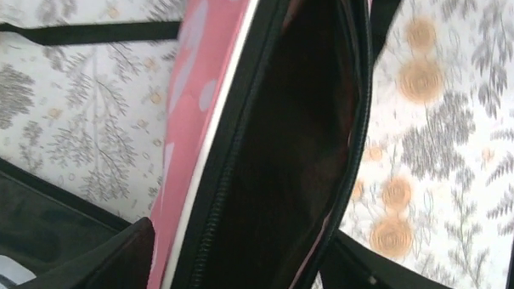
The gap between the jaw tips and the black strap at pixel (70, 35) is about 28.8 cm.
